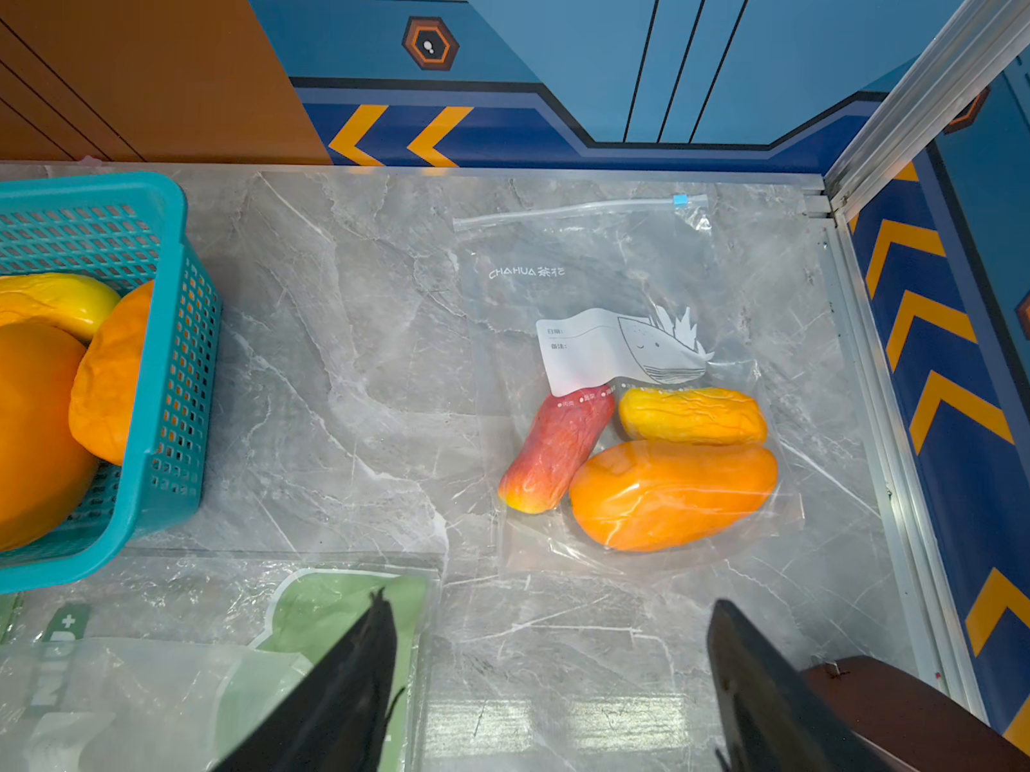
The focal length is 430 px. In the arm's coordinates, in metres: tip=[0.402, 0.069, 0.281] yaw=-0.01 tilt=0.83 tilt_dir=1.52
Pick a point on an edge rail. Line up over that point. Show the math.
Edge rail: at (873, 401)
Spot straight below the gripper: (541, 573)
Gap right in the image ≈ 0.319 m
Gap up in the image ≈ 0.144 m
Image right, in the arm's axes = (cos(yaw), sin(yaw)) = (cos(-0.01), sin(-0.01)) = (1.000, -0.010)
Image up, in the arm's axes = (-sin(yaw), cos(yaw)) = (0.010, 1.000)
Move = gap right * image right + gap up * image up = 0.319 * (1.000, -0.010) + 0.144 * (0.010, 1.000) = (0.320, 0.141) m
Target = tip + move = (0.402, 0.069) + (0.320, 0.141) = (0.722, 0.210) m
Length of the move = sqrt(0.320^2 + 0.141^2) = 0.350 m
Already lined up (within 0.02 m)? 0.350 >= 0.02, so no
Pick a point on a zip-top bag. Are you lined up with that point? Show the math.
Zip-top bag: at (616, 267)
Spot straight below the gripper: (541, 573)
Gap right in the image ≈ 0.072 m
Gap up in the image ≈ 0.268 m
Image right, in the arm's axes = (cos(yaw), sin(yaw)) = (cos(-0.01), sin(-0.01)) = (1.000, -0.010)
Image up, in the arm's axes = (-sin(yaw), cos(yaw)) = (0.010, 1.000)
Move = gap right * image right + gap up * image up = 0.072 * (1.000, -0.010) + 0.268 * (0.010, 1.000) = (0.075, 0.267) m
Target = tip + move = (0.402, 0.069) + (0.075, 0.267) = (0.477, 0.336) m
Length of the move = sqrt(0.075^2 + 0.267^2) = 0.277 m
Lined up (within 0.02 m)? 0.277 >= 0.02, so no
